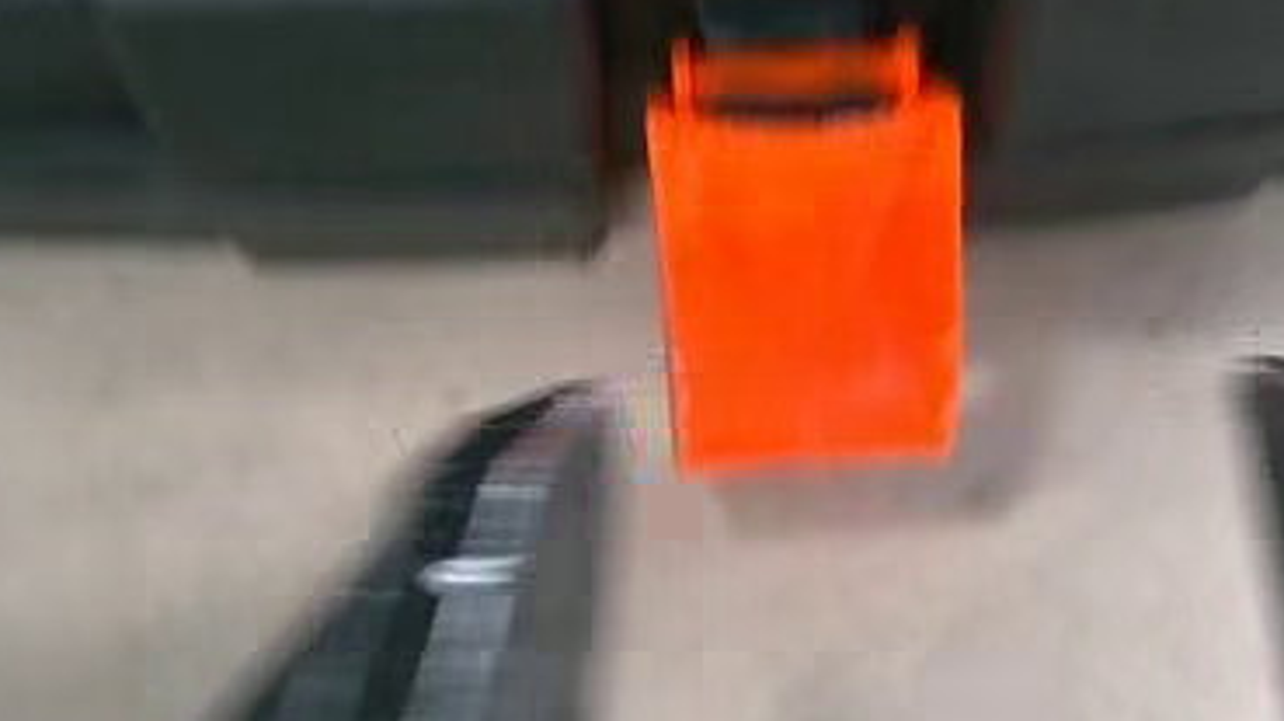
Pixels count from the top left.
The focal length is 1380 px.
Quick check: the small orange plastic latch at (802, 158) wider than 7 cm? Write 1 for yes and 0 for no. 0
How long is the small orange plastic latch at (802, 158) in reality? Taking its longest dimension, the small orange plastic latch at (802, 158) measures about 4.0 cm.
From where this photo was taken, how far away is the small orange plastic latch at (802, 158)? As far as I can tell, the small orange plastic latch at (802, 158) is 12.5 cm from the camera.
